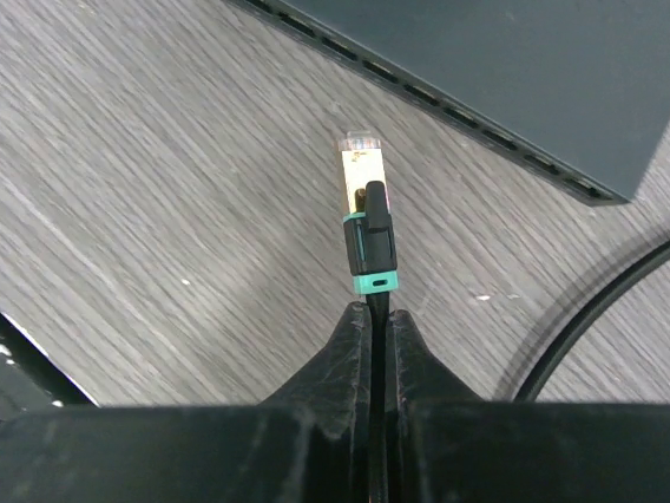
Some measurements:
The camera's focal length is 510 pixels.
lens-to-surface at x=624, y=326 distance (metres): 0.175
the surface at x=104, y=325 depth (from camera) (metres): 0.169
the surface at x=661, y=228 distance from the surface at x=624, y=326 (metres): 0.039
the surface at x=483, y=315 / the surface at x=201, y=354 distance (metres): 0.095
